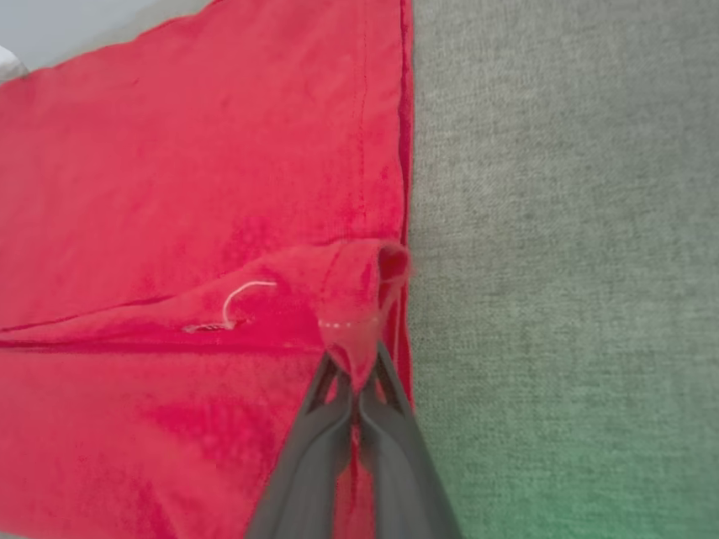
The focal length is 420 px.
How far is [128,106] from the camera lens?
17.9cm

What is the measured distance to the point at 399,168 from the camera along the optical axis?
4.96 inches

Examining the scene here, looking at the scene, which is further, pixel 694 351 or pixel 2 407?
pixel 2 407

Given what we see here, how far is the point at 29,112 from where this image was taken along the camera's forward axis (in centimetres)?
21.6

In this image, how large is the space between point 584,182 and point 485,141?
1.20 inches

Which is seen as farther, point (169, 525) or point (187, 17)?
point (187, 17)

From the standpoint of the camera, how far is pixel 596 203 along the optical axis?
11.0cm

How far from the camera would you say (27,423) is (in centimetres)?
13.8

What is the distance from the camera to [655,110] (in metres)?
0.112

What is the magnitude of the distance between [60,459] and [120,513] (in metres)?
0.031

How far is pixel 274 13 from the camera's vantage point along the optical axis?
0.524ft

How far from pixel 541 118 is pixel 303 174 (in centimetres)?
7.3

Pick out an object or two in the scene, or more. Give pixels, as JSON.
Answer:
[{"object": "loose white thread", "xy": [260, 283]}]

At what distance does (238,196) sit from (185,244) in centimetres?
2.5

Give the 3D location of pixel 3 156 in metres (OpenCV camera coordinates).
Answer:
(-0.192, -0.061, 0.215)

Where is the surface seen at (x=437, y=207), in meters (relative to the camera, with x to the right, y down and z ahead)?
(0.023, -0.018, 0.125)

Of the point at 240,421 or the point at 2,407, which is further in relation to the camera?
the point at 2,407

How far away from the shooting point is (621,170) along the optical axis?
0.361 feet
